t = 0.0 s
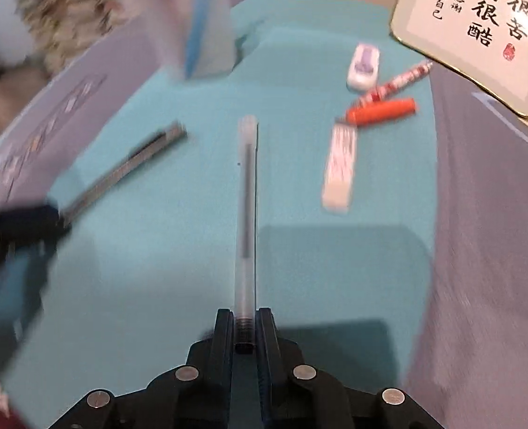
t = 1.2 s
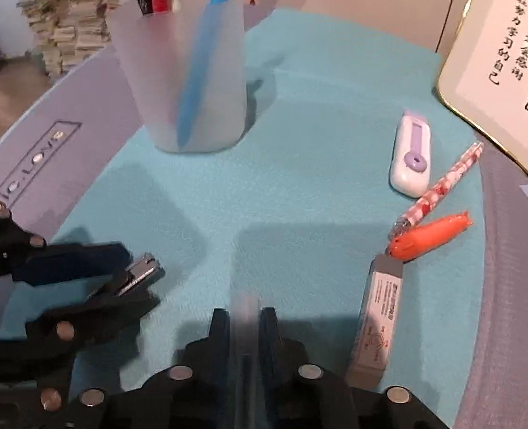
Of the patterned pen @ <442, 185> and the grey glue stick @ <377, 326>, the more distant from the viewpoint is the patterned pen.
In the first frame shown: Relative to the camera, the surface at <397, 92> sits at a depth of 0.210 m.
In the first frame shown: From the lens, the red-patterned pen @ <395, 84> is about 0.204 m away.
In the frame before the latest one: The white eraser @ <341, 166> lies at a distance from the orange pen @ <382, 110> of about 0.067 m.
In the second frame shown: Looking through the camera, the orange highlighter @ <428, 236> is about 0.136 m away.
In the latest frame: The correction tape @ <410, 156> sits 0.158 m from the camera.
